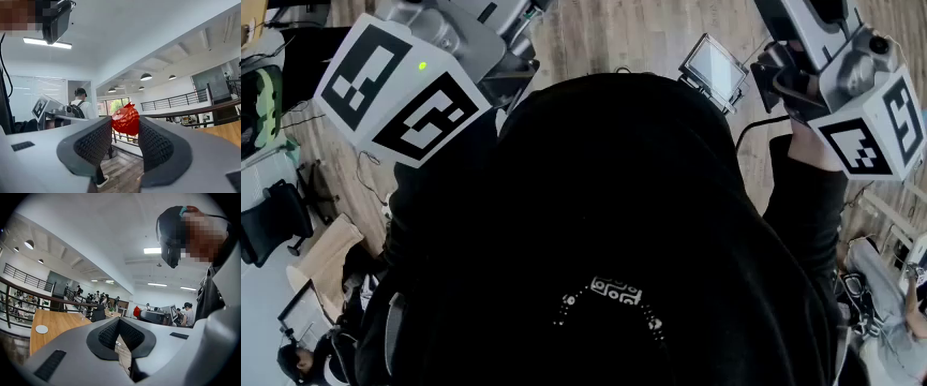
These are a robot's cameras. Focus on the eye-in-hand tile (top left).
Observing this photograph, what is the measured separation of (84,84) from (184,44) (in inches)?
188.36

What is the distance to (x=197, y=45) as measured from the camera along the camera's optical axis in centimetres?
328.4

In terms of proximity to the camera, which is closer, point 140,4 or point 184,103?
point 140,4

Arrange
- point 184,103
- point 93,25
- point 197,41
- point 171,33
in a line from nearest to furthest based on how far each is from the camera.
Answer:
point 171,33 < point 93,25 < point 197,41 < point 184,103

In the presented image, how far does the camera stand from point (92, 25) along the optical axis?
196.4 centimetres

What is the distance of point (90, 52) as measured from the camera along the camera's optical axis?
3082 millimetres

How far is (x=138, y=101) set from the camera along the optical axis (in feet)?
26.27

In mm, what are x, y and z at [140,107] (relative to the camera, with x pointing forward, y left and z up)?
(7951, -1691, -977)

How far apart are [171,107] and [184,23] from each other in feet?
19.37

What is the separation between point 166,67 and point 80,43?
5560 mm

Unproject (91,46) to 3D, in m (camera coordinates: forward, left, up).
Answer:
(2.785, 1.056, 1.681)

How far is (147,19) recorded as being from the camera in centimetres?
133.8

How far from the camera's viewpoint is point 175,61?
16.045 ft

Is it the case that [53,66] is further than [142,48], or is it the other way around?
[53,66]

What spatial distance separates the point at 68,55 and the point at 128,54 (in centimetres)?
213.8

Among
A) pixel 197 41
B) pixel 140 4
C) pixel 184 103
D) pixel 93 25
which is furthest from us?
pixel 184 103

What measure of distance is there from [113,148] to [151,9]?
3.48 m

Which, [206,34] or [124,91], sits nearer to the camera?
[206,34]

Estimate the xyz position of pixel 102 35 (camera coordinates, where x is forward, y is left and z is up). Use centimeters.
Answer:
(239.9, 58.8, 184.6)

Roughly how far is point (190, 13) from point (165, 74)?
18.362ft

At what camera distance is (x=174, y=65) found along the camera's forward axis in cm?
525.5

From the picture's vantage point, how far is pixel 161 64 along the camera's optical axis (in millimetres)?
5028

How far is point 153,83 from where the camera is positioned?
6.73 metres
